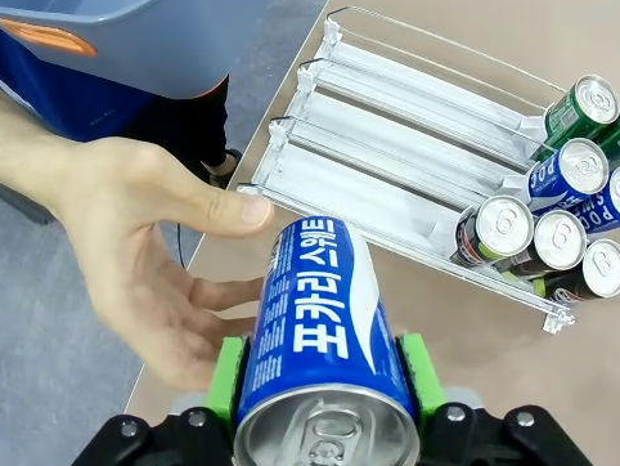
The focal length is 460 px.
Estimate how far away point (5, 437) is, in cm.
120.8
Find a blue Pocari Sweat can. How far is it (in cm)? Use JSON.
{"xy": [326, 435], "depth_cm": 10.9}
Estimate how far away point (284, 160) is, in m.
0.50
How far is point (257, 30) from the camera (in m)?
1.57
